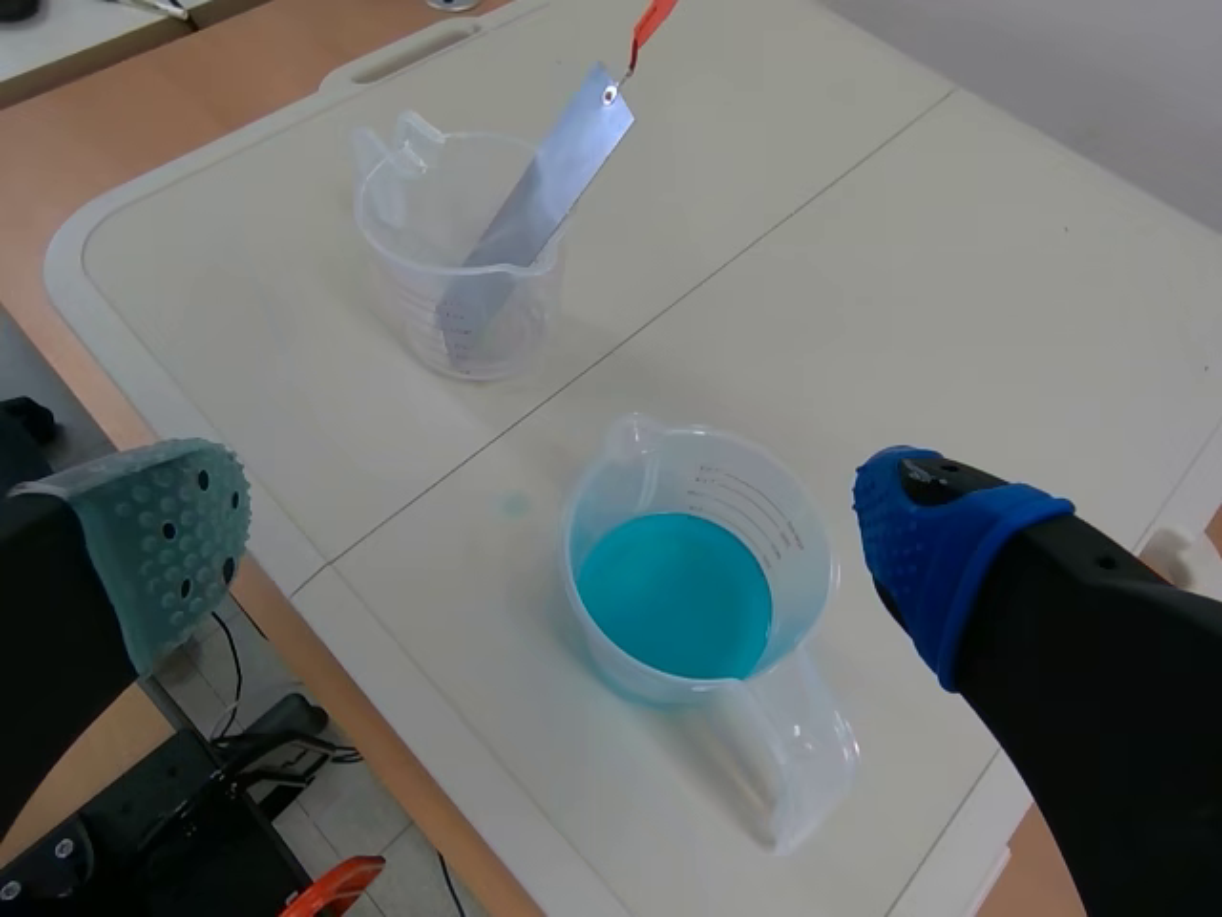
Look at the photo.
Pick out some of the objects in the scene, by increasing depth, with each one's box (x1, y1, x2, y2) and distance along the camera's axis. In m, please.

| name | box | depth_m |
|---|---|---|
| clear plastic measuring cup | [561, 415, 859, 854] | 0.285 |
| metal strip | [437, 63, 634, 371] | 0.306 |
| clear plastic measuring cup | [351, 111, 563, 380] | 0.356 |

